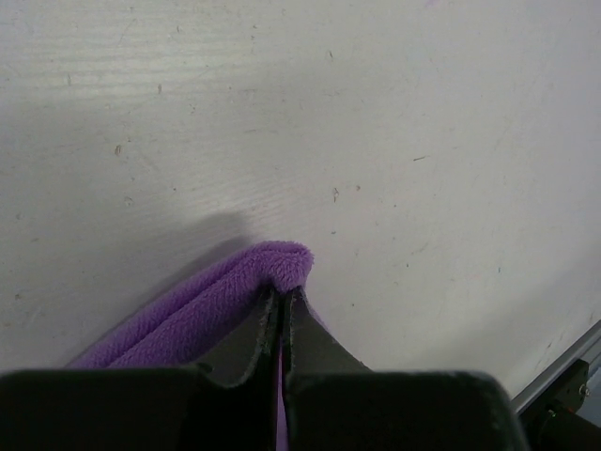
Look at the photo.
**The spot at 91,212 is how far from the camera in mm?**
I'd estimate 131 mm.

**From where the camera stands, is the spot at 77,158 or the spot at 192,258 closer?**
That's the spot at 77,158.

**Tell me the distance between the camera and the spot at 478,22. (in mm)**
217 mm or so.

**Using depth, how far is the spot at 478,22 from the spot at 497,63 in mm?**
roughly 32 mm

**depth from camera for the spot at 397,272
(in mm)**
It's 228 mm away.

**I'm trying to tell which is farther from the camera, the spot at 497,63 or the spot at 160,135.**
The spot at 497,63 is more distant.

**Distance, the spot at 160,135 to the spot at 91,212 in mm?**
I get 37 mm.

